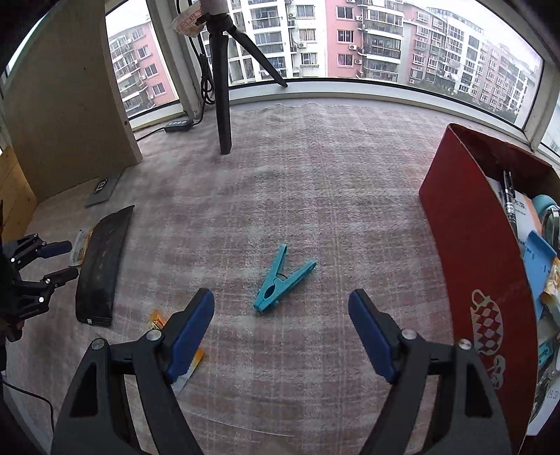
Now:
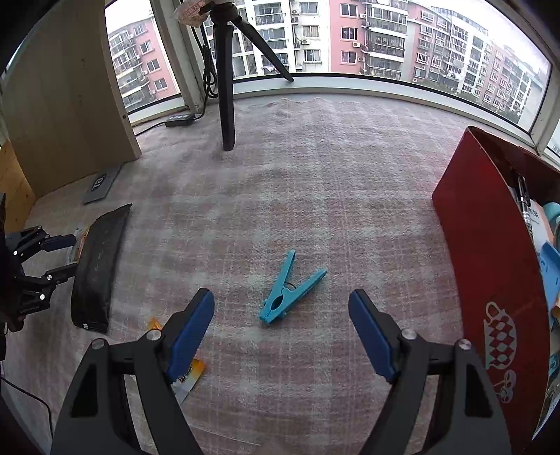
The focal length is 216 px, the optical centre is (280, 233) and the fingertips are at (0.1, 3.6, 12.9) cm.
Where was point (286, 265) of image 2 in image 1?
[278, 258]
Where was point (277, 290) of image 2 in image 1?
[269, 281]
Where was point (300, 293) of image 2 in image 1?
[291, 283]
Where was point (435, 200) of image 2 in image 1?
[422, 196]
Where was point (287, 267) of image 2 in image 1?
[279, 260]
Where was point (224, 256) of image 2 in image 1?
[221, 251]
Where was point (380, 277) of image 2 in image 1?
[367, 268]
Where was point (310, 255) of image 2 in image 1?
[301, 249]
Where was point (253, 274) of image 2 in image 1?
[248, 267]
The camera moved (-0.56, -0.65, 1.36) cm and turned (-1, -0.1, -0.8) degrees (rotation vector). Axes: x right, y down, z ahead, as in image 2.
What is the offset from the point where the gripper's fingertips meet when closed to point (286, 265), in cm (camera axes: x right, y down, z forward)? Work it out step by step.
Match in image 1: (278, 258)
Lens distortion: small
Without the rotation = (278, 258) rotated by (1, 0.1, 0.8) degrees = (278, 254)
Disparity in y = 254 − 265 = -11 px
Pixels from centre = 254 − 233 = 21 px
Depth = (focal length × move down − pixels from centre × move ahead) ÷ disparity = (216 × (-0.65) − 21 × 1.36) ÷ (-11) = (-140.4 − 28.56) ÷ (-11) = -168.96 ÷ (-11) = 15.4 cm
Right of the camera = (x − centre x) × depth ÷ focal length = (286 − 280) × 15.4 ÷ 216 = 0.4 cm
Down from the camera = (y − centre y) × depth ÷ focal length = (265 − 233) × 15.4 ÷ 216 = 2.3 cm
From the fingertips = (right, down, depth) − fingertips = (0.4, 2.3, 15.4) − (0.1, 3.6, 12.9) = (0.3, -1.3, 2.5) cm
Would closing now pinch that exact spot? no
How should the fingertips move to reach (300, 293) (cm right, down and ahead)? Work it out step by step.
Match in image 1: (291, 283)
Lens distortion: small
Without the rotation = (291, 283) rotated by (1, 0.1, 0.8) degrees = (291, 279)
Disparity in y = 279 − 293 = -14 px
Pixels from centre = 279 − 233 = 46 px
Depth = (focal length × move down − pixels from centre × move ahead) ÷ disparity = (216 × (-0.65) − 46 × 1.36) ÷ (-14) = (-140.4 − 62.56) ÷ (-14) = -202.96 ÷ (-14) = 14.5 cm
Right of the camera = (x − centre x) × depth ÷ focal length = (300 − 280) × 14.5 ÷ 216 = 1.3 cm
Down from the camera = (y − centre y) × depth ÷ focal length = (293 − 233) × 14.5 ÷ 216 = 4.0 cm
From the fingertips = (right, down, depth) − fingertips = (1.3, 4.0, 14.5) − (0.1, 3.6, 12.9) = (1.2, 0.4, 1.6) cm
Would closing now pinch that exact spot? maybe
